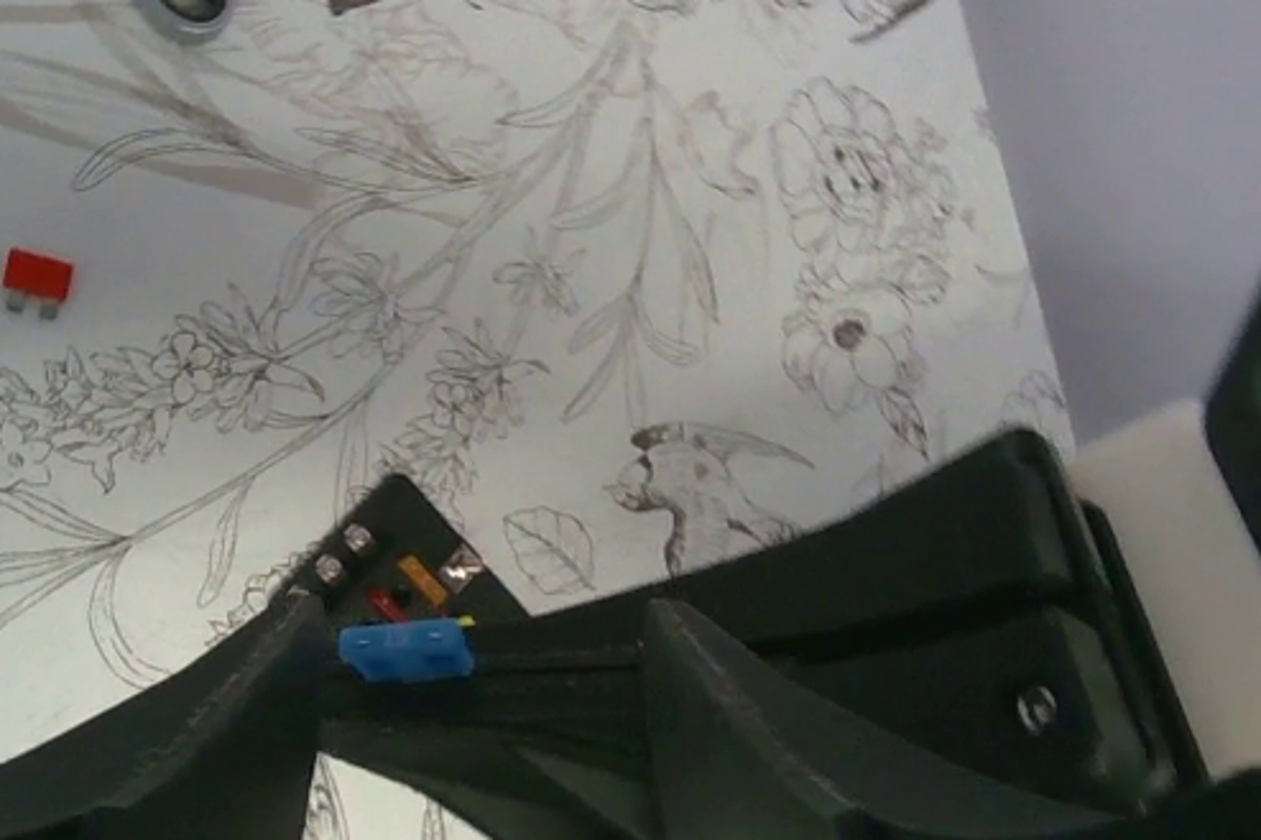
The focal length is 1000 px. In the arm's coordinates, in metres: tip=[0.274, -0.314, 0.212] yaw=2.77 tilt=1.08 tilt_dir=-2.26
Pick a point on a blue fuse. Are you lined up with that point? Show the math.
Blue fuse: at (404, 649)
Where the gripper would land if it went straight down: (425, 616)
Error right in the picture ≈ -0.003 m
Error up in the picture ≈ -0.006 m
Picture right, in the arm's axes = (cos(yaw), sin(yaw)) = (cos(2.77), sin(2.77)) = (-0.932, 0.363)
Picture up, in the arm's axes = (-sin(yaw), cos(yaw)) = (-0.363, -0.932)
Move = error right × picture right + error up × picture up = -0.003 × (-0.932, 0.363) + (-0.006) × (-0.363, -0.932) = (0.005, 0.005) m
New position = tip + move = (0.274, -0.314) + (0.005, 0.005) = (0.279, -0.309) m
Length of the move = √(0.005² + 0.005²) = 0.007 m
Lined up (within 0.02 m)? 0.007 < 0.02, so yes
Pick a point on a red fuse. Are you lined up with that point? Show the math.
Red fuse: at (42, 274)
Where the gripper would land if it went straight down: (425, 616)
Error right in the picture ≈ -0.043 m
Error up in the picture ≈ 0.107 m
Picture right, in the arm's axes = (cos(yaw), sin(yaw)) = (cos(2.77), sin(2.77)) = (-0.932, 0.363)
Picture up, in the arm's axes = (-sin(yaw), cos(yaw)) = (-0.363, -0.932)
Move = error right × picture right + error up × picture up = -0.043 × (-0.932, 0.363) + 0.107 × (-0.363, -0.932) = (0.001, -0.115) m
New position = tip + move = (0.274, -0.314) + (0.001, -0.115) = (0.275, -0.429) m
Length of the move = √(0.001² + (-0.115)²) = 0.115 m
Lined up (within 0.02 m)? 0.115 ≥ 0.02, so no
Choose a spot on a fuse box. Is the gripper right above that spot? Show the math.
Fuse box: at (396, 550)
Where the gripper would land if it went straight down: (425, 616)
Error right in the picture ≈ 0.074 m, ignoring height (the point only appears left of the landing spot because of the viewpoint)
Error up in the picture ≈ 0.024 m
Picture right, in the arm's axes = (cos(yaw), sin(yaw)) = (cos(2.77), sin(2.77)) = (-0.932, 0.363)
Picture up, in the arm's axes = (-sin(yaw), cos(yaw)) = (-0.363, -0.932)
Move = error right × picture right + error up × picture up = 0.074 × (-0.932, 0.363) + 0.024 × (-0.363, -0.932) = (-0.078, 0.004) m
New position = tip + move = (0.274, -0.314) + (-0.078, 0.004) = (0.196, -0.310) m
Length of the move = √((-0.078)² + 0.004²) = 0.078 m
Lined up (within 0.02 m)? 0.078 ≥ 0.02, so no
